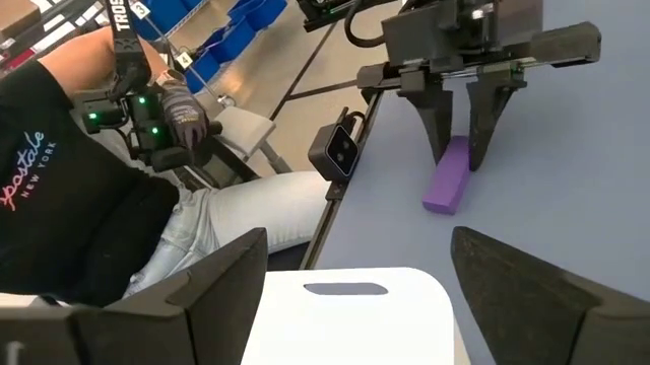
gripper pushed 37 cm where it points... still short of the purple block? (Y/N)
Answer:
N
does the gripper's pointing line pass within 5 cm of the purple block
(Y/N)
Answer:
N
